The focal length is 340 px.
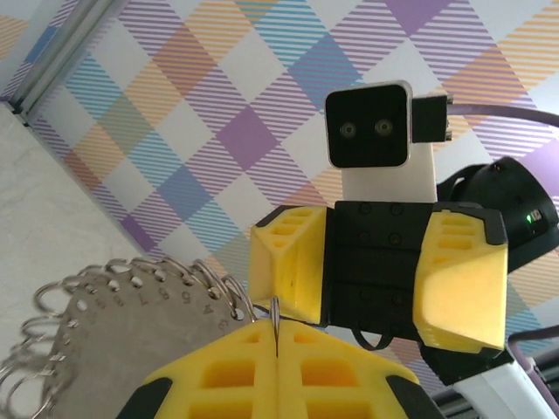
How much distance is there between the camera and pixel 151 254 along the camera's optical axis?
75.5cm

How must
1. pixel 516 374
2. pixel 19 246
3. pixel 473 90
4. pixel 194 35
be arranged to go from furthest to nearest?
pixel 194 35, pixel 473 90, pixel 19 246, pixel 516 374

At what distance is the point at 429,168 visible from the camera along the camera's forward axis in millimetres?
175

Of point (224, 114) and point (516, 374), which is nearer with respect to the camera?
point (516, 374)

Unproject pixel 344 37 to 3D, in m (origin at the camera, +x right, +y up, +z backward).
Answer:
(0.111, 0.276, -0.542)

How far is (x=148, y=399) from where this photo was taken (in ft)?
0.190

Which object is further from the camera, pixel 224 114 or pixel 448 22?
pixel 224 114

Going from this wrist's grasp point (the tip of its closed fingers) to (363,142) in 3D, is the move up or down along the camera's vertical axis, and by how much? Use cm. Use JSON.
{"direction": "up", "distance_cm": 7.0}

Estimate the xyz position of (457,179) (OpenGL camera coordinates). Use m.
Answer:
(0.134, 0.023, -0.251)

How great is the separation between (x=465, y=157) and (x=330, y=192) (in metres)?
0.231

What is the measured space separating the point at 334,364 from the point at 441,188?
21.1 centimetres

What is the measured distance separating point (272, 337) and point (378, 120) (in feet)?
0.424

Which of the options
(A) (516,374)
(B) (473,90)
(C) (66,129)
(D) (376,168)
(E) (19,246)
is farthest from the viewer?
(C) (66,129)

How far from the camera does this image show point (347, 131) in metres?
0.179

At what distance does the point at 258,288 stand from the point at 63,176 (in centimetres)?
63.7

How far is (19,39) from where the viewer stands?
0.552 metres

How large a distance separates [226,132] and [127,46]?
234 mm

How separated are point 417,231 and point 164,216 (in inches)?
24.61

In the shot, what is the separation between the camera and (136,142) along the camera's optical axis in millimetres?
675

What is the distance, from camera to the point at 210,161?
2.161 ft

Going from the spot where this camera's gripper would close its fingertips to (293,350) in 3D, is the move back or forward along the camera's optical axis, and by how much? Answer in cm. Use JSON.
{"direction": "back", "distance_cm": 1.9}

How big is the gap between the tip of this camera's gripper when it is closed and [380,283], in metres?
0.102

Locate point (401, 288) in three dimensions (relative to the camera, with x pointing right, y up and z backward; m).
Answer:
(0.065, -0.040, -0.174)

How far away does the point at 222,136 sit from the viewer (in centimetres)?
63.8

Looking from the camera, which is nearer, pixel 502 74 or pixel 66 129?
pixel 502 74

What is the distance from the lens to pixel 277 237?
0.446 ft

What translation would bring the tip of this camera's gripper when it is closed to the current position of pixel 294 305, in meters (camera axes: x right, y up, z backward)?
(0.007, -0.002, -0.040)
